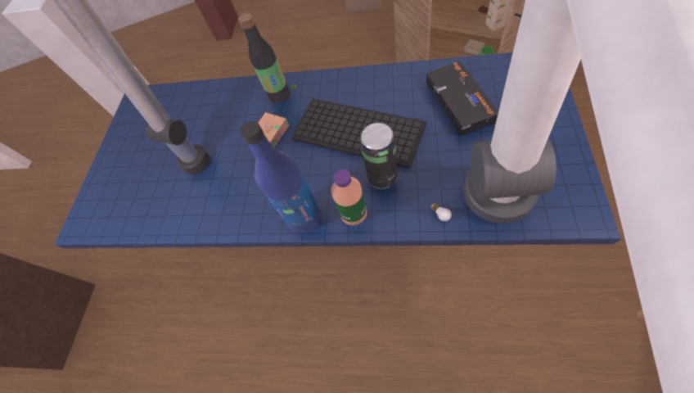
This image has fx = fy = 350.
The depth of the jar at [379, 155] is 0.657m.
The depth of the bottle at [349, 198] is 0.647m.
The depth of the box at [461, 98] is 0.811m.
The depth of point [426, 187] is 0.757m.
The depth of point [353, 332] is 1.437m.
